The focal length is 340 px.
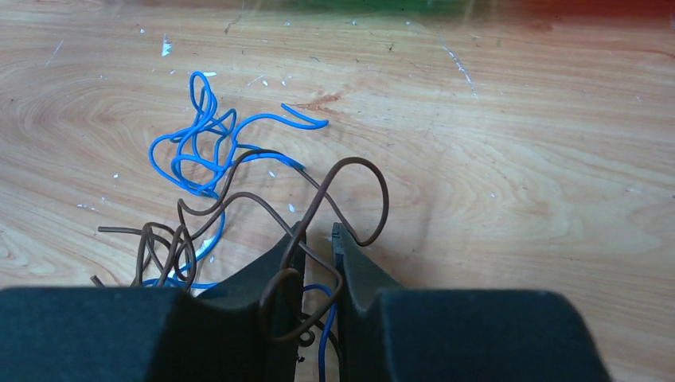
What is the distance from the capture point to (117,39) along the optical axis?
0.23 m

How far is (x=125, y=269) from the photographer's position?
17.2 centimetres

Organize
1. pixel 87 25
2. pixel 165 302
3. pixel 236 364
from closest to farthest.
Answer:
1. pixel 165 302
2. pixel 236 364
3. pixel 87 25

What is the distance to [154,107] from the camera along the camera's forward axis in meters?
0.20

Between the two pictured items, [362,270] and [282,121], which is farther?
[282,121]

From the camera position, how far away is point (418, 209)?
14.9cm

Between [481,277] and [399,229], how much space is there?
0.123 feet

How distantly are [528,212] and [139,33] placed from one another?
25.2 centimetres

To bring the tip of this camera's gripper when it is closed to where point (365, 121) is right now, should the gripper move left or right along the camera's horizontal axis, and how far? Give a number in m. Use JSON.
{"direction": "right", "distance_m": 0.021}

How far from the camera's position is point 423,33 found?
0.17 meters

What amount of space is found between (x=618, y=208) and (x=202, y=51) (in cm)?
22.5

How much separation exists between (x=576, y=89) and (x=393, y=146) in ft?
0.27

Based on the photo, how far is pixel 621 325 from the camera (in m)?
0.12

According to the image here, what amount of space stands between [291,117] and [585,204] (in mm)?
136

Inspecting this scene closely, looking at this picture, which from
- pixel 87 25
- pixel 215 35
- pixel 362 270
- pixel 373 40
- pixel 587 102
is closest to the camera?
pixel 362 270

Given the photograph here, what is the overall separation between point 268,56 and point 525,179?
0.15 metres

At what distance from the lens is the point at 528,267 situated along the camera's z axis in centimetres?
13.2

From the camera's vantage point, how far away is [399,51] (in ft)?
0.57

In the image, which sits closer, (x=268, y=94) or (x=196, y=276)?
(x=196, y=276)

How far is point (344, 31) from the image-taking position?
0.19 metres

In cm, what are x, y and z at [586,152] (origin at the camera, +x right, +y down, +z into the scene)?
(10.4, -1.5, 14.0)

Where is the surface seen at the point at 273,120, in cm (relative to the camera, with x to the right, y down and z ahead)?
(-3.2, -3.6, 18.0)

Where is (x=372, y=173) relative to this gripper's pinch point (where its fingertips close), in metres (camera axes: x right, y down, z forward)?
(0.023, -0.027, 0.010)

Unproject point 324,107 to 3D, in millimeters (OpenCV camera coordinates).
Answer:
(-5, -42, 175)

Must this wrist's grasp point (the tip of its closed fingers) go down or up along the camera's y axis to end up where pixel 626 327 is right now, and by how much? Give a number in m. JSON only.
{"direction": "down", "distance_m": 0.029}

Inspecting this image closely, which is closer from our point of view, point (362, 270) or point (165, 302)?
point (165, 302)

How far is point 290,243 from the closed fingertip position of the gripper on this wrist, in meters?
0.03
